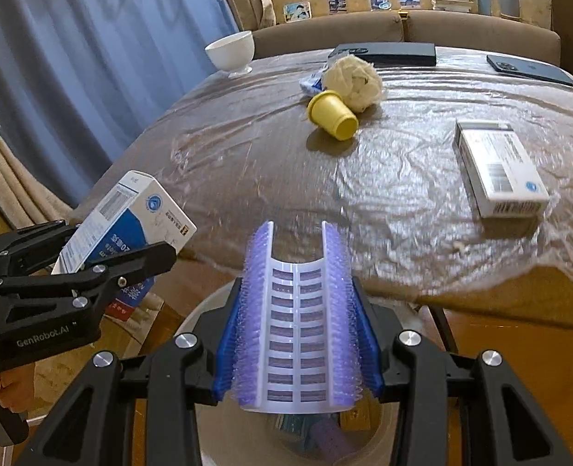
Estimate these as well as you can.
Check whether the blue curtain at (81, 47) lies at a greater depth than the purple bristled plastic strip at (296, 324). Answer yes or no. Yes.
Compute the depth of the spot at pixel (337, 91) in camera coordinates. About 9.4 inches.
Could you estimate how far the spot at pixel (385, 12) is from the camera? About 45.4 inches.
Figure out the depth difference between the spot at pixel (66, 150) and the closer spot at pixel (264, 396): About 24.8 inches.
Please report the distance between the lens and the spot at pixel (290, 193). About 8.3 inches.
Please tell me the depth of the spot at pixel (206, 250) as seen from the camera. About 7.8 inches.
